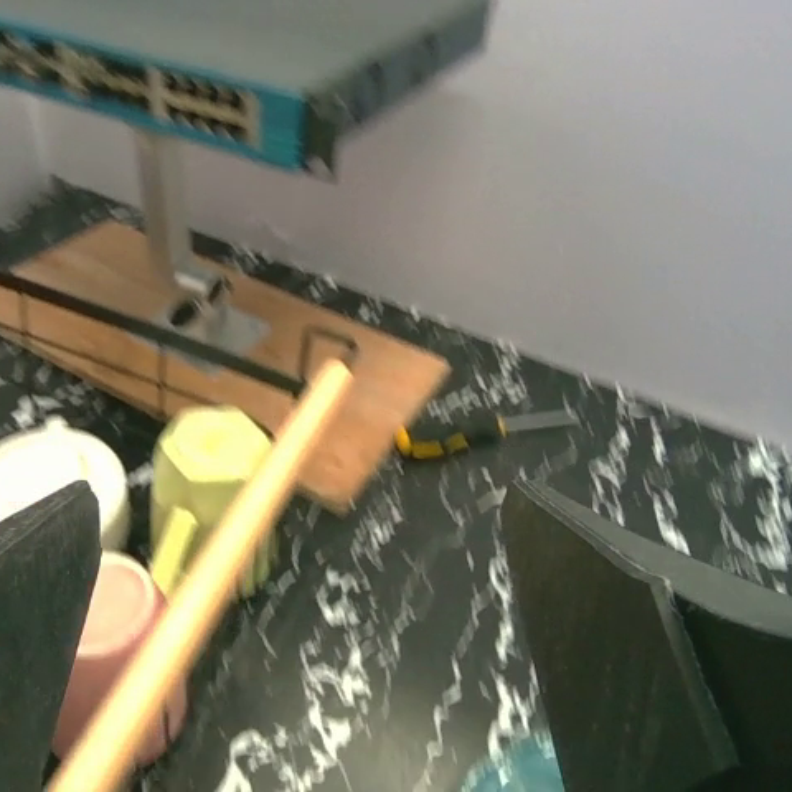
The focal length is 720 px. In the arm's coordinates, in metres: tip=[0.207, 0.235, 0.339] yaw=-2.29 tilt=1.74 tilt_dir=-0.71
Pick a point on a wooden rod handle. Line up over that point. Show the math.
Wooden rod handle: pixel (309, 421)
Spot straight below the gripper: below the picture
Gap right in the picture ≈ 0.013 m
Gap up in the picture ≈ 0.161 m
Picture right, in the arm's axes = (cos(yaw), sin(yaw)) = (cos(-2.29), sin(-2.29)) = (-0.659, -0.752)
Picture up, in the arm's axes = (-sin(yaw), cos(yaw)) = (0.752, -0.659)
Move = gap right * picture right + gap up * picture up = 0.013 * (-0.659, -0.752) + 0.161 * (0.752, -0.659) = (0.113, -0.116) m
Goal = tip + move = (0.207, 0.235) + (0.113, -0.116) = (0.320, 0.119) m
Length of the move = sqrt(0.113^2 + (-0.116)^2) = 0.162 m
Lined up to begin with (within 0.02 m)? 0.162 >= 0.02, so no
